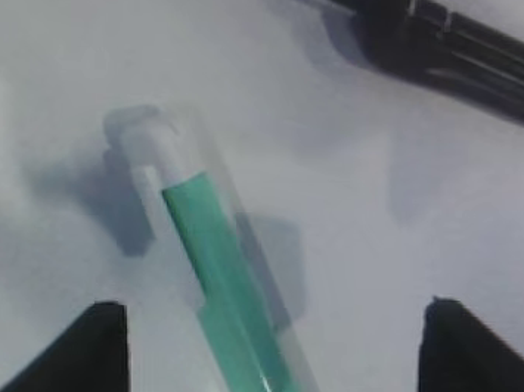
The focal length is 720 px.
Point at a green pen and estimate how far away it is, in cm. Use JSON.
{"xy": [235, 320], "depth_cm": 14.1}
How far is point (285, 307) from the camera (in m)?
0.152
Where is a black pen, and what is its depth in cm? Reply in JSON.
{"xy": [412, 39], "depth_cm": 13.8}
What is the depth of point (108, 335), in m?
0.104
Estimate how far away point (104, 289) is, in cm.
14.8
